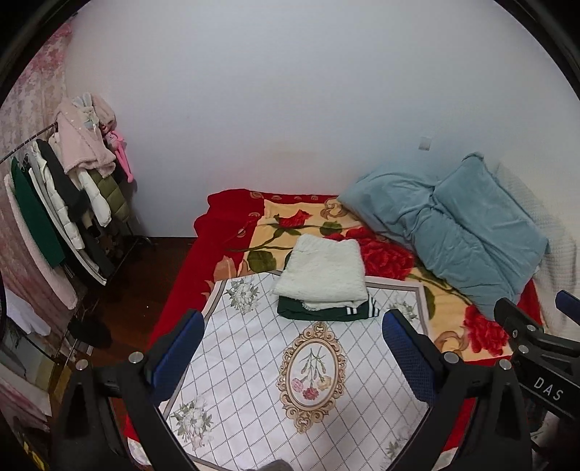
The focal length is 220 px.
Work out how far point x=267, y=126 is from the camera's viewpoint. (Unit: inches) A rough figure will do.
46 in from the camera.

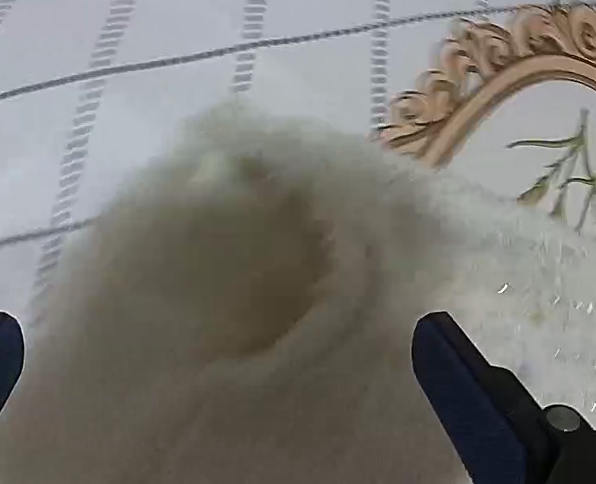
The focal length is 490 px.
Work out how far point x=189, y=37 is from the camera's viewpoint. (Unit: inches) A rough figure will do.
8 in from the camera.

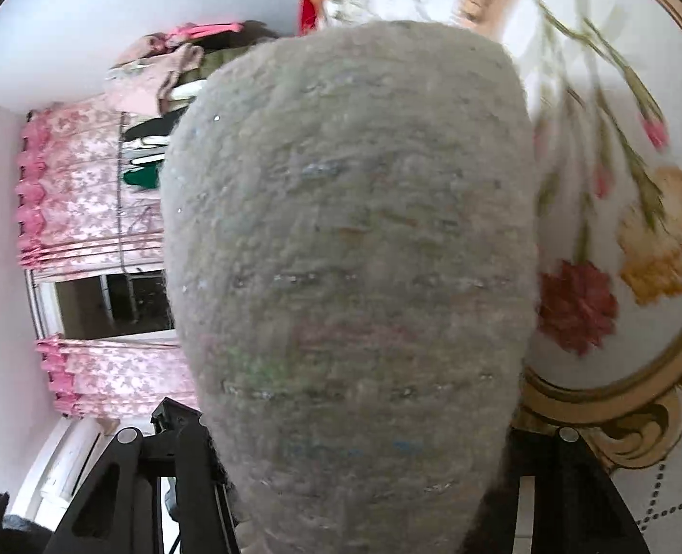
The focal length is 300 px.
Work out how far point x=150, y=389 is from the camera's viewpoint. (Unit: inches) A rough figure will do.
79 in from the camera.

